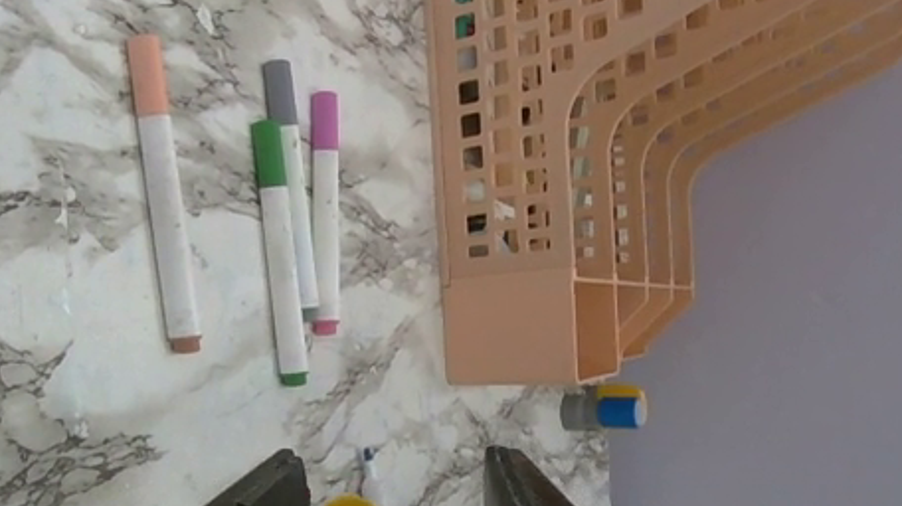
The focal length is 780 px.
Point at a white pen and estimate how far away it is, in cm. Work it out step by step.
Pixel: (279, 91)
Endpoints: (275, 60), (309, 317)
Apparent size = √((309 - 275)² + (317 - 60)²) = 259 px
True size ≈ 12.0 cm
Distance from the camera = focal length · true size / apparent size = 780 · 12.0 / 259 = 36.1 cm
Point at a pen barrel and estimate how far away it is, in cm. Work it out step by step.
Pixel: (167, 210)
Endpoints: (152, 114), (185, 339)
Apparent size = √((185 - 152)² + (339 - 114)²) = 227 px
True size ≈ 8.7 cm
Distance from the camera = focal length · true size / apparent size = 780 · 8.7 / 227 = 29.9 cm
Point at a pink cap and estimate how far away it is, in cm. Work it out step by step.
Pixel: (325, 105)
Endpoints: (325, 91), (325, 149)
Apparent size = 149 - 91 = 58 px
True size ≈ 2.9 cm
Distance from the camera = focal length · true size / apparent size = 780 · 2.9 / 58 = 39.0 cm
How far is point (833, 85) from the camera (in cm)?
64.4
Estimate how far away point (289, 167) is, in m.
0.359
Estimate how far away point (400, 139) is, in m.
0.462
